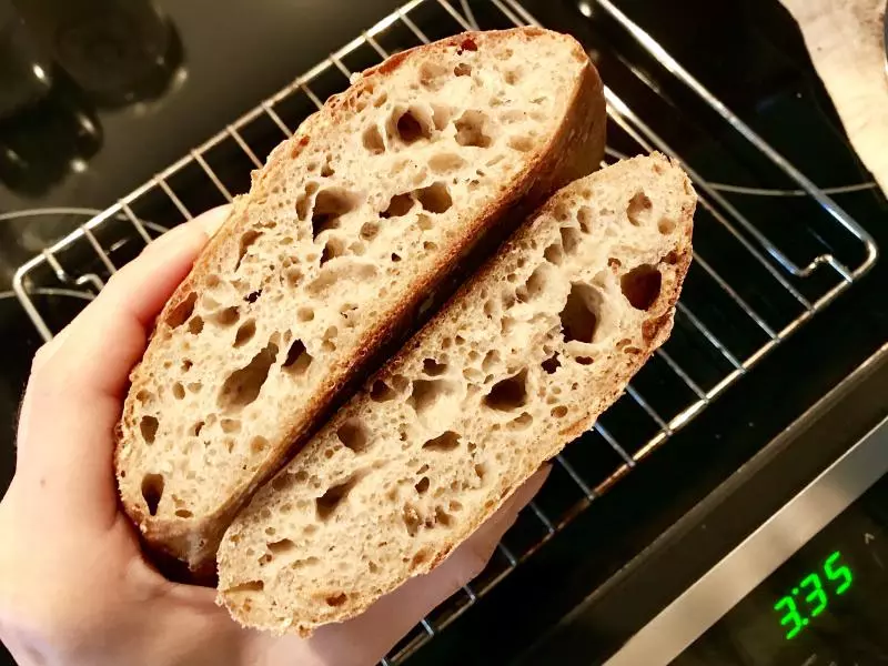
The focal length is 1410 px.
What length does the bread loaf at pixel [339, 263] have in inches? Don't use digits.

eight inches

